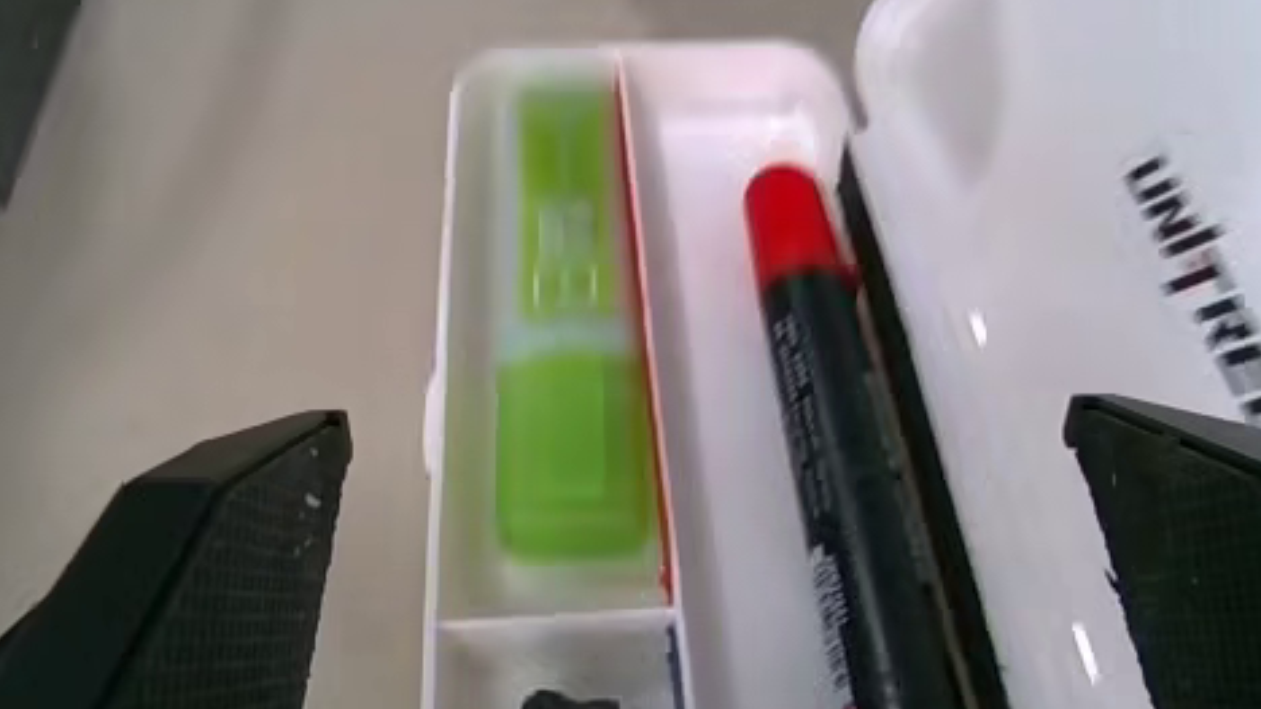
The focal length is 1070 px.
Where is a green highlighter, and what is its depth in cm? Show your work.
Pixel: (572, 389)
Opposite edges: (499, 323), (634, 323)
Size in the image = 634 − 499 = 135 px
True size ≈ 2.5 cm
Distance from the camera = focal length × true size / size in the image = 1070 × 2.5 / 135 = 19.8 cm
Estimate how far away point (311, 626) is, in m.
0.092
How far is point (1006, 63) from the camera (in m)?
0.195
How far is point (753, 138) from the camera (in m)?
0.241
